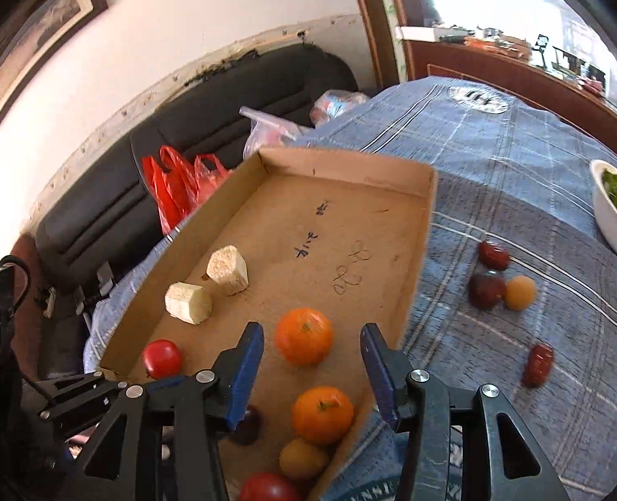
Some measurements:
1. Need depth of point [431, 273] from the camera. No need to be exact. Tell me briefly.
Somewhere near 17 centimeters.
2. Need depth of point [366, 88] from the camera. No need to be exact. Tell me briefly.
Somewhere near 108 centimeters.
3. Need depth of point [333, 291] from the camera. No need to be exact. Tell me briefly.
Somewhere near 18 centimeters.
